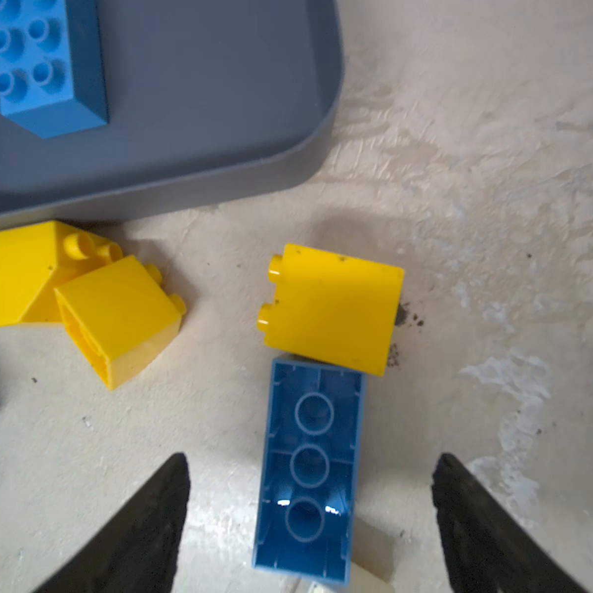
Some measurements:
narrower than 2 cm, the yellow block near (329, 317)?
no

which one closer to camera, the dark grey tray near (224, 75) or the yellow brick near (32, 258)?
The yellow brick is closer.

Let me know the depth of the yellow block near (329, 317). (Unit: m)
Roughly 0.104 m from the viewpoint.

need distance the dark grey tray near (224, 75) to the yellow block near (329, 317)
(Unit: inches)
Straight line: 4.4 in.

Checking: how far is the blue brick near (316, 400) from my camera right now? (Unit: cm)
Close to 11.5 cm.

